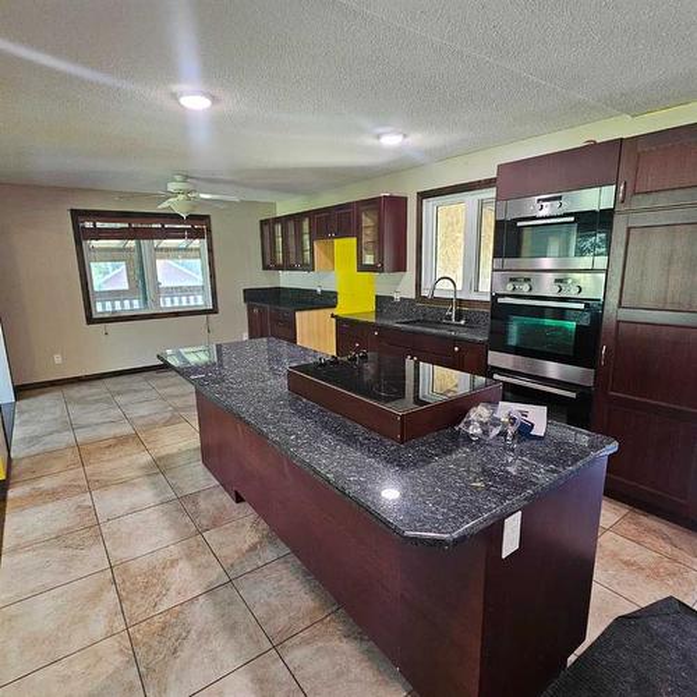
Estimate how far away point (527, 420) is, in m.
1.567
